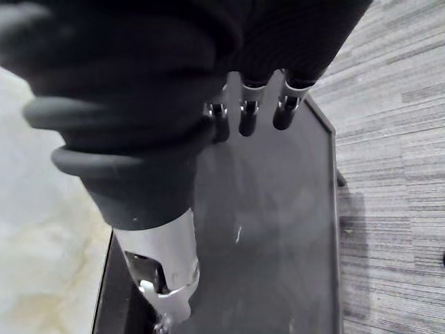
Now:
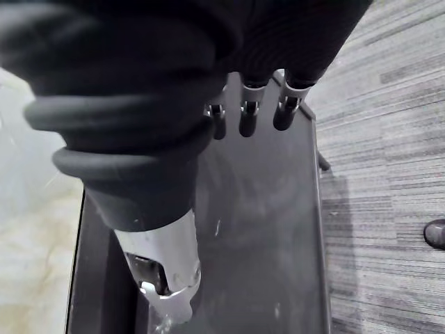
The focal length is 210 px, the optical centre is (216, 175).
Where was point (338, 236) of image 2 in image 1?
[352, 255]
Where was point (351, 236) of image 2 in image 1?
[366, 256]
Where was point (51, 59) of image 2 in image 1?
on the gripper
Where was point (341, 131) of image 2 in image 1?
[359, 147]
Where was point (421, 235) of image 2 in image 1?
[440, 260]
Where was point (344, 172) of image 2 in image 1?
[361, 190]
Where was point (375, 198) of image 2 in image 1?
[392, 218]
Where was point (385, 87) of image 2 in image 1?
[407, 106]
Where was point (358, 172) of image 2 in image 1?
[376, 190]
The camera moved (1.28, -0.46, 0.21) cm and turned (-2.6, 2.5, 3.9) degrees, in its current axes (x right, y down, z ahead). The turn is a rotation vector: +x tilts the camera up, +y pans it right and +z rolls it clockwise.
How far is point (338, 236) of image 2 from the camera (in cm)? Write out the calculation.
Same point in image 1: (352, 255)
Lens distortion: small
With the camera's turn undone = (352, 255) rotated by (2.6, -2.5, -3.9) degrees = (342, 234)
Parallax in x = 342 - 338 = 4 px, too small to triangulate
Depth ~ 55.4 cm
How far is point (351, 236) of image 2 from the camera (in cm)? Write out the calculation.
Same point in image 1: (366, 256)
Lens distortion: small
With the camera's turn undone = (366, 256) rotated by (2.6, -2.5, -3.9) degrees = (355, 233)
Parallax in x = 355 - 351 = 4 px, too small to triangulate
Depth ~ 53.6 cm
